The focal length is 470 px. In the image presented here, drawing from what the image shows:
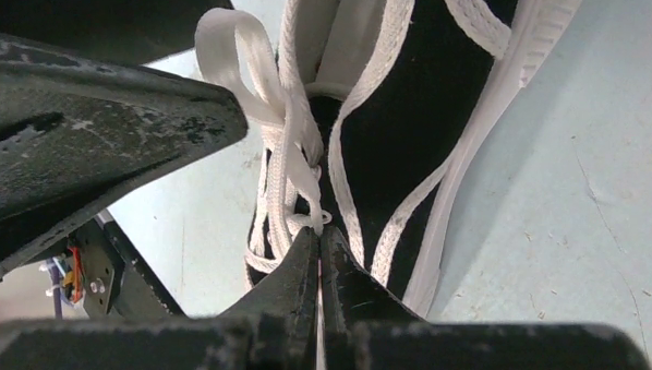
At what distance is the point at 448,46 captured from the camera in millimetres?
124

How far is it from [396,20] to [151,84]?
63 mm

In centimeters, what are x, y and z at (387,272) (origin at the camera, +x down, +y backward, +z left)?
(3.0, -16.4, -2.1)

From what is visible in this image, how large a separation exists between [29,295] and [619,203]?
2.080 ft

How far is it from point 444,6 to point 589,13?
0.070 m

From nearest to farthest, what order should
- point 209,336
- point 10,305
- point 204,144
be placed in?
point 209,336 < point 204,144 < point 10,305

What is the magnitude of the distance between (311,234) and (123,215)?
1.002ft

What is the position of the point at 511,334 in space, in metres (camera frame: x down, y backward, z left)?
(0.011, -0.034, -0.013)

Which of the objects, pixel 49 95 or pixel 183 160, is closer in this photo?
pixel 49 95

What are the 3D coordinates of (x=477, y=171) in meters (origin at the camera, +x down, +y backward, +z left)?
(-0.005, -0.189, -0.061)

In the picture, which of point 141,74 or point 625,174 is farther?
point 625,174

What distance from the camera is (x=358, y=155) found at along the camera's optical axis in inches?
5.76

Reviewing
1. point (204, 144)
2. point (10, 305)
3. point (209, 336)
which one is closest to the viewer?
point (209, 336)

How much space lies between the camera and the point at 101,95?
0.085 m

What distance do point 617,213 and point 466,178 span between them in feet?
0.180

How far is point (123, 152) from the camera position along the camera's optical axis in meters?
0.099

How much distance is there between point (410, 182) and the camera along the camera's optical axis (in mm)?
145

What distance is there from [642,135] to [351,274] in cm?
11.4

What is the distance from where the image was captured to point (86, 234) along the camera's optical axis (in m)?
0.426

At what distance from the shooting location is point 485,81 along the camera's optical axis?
0.136 m

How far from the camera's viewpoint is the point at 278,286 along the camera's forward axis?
0.096 meters

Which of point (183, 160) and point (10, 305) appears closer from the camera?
point (183, 160)

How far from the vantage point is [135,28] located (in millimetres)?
123
